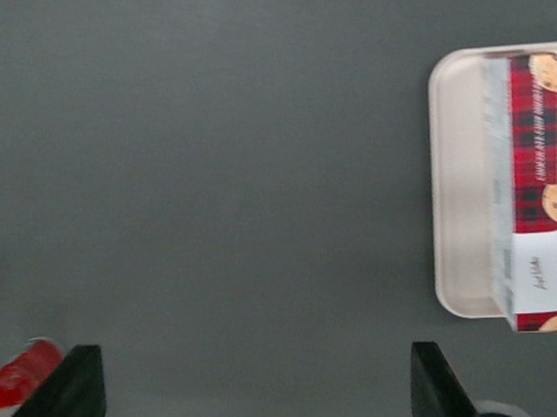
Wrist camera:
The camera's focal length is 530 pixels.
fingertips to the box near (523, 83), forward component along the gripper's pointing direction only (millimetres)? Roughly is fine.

259mm.

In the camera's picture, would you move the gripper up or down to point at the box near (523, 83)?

Up.

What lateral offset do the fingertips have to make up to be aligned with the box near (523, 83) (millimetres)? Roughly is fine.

192mm to the right.

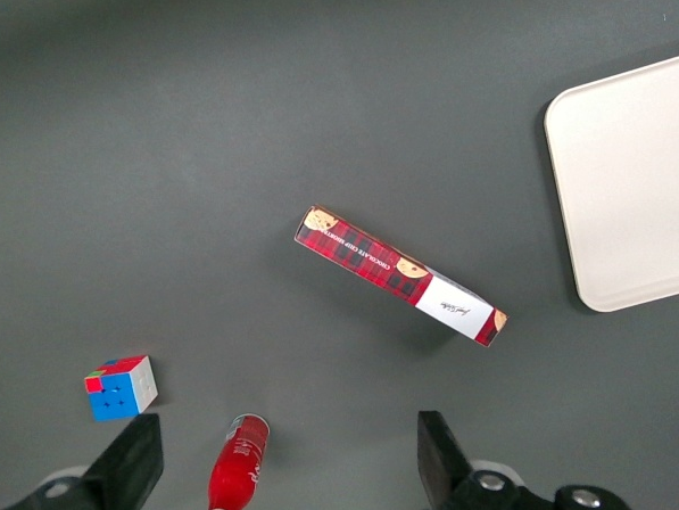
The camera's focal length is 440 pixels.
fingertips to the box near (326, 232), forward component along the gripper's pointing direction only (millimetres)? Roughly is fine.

293mm.

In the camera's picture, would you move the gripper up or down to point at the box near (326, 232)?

Up.

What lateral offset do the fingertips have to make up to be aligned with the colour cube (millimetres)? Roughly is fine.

216mm to the left.

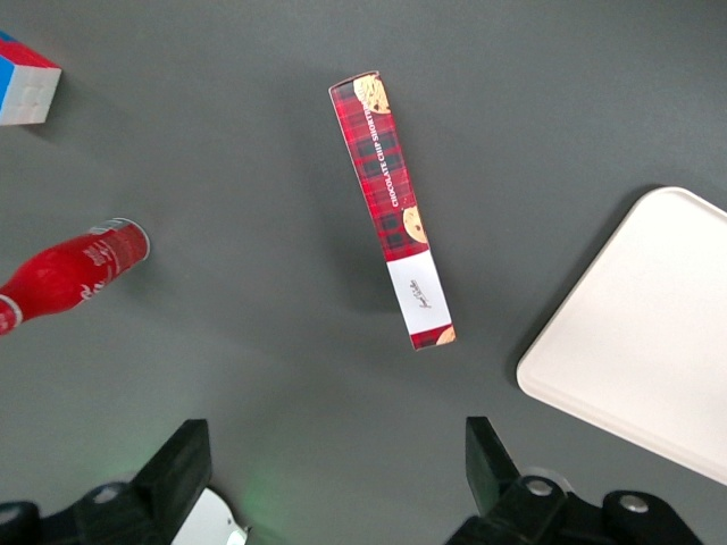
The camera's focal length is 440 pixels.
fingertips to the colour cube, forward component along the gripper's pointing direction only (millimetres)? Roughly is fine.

241mm.

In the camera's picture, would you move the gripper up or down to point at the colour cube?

Up.

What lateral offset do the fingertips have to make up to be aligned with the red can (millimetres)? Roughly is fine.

223mm to the left.

